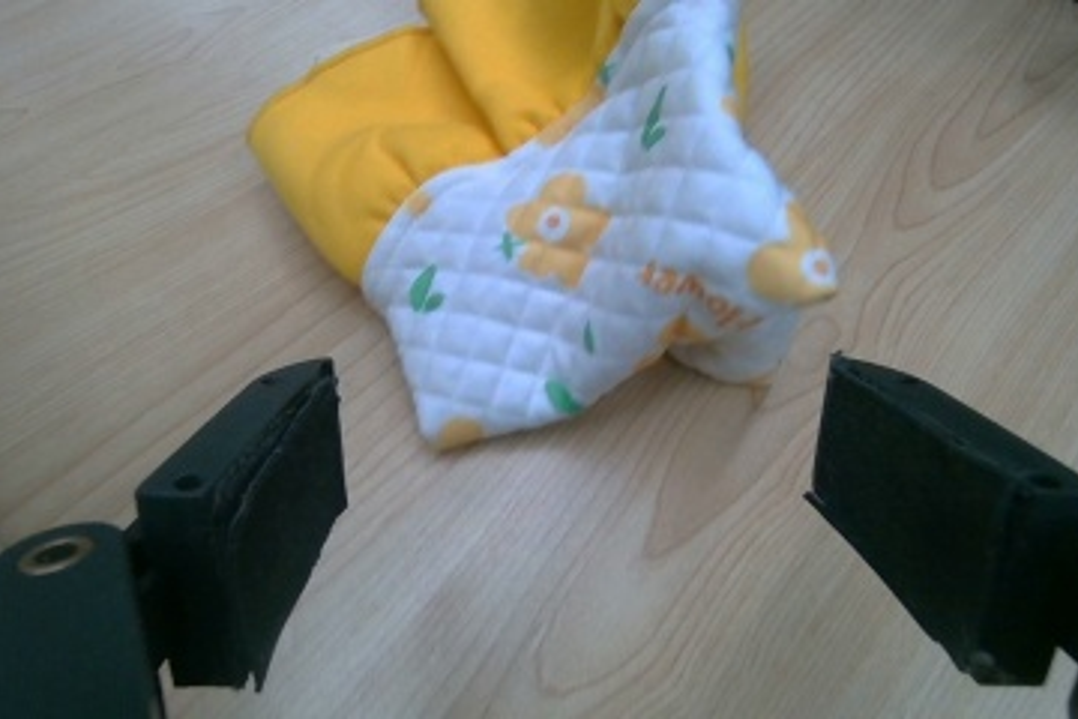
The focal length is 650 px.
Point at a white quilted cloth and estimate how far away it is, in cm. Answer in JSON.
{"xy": [594, 253], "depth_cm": 16.4}
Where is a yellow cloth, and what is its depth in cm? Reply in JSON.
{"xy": [438, 97], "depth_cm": 21.4}
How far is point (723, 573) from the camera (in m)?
0.167
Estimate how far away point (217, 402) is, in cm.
18.9
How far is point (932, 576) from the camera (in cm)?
7.6
